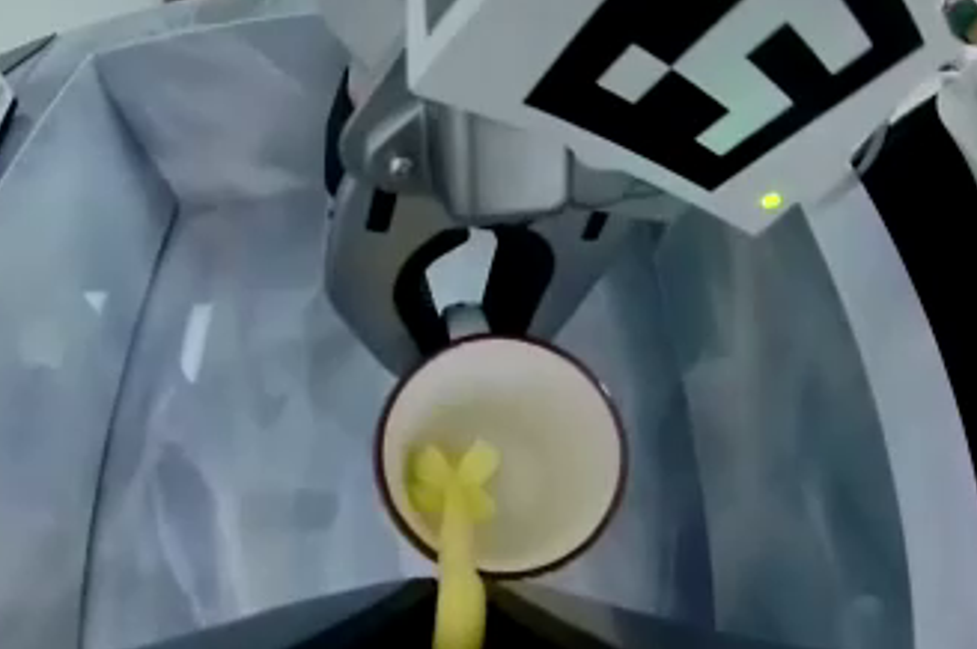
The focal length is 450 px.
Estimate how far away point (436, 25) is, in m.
0.06
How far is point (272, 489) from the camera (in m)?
0.23
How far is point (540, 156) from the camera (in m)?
0.11
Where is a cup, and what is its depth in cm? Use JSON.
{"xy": [528, 397], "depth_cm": 15.1}
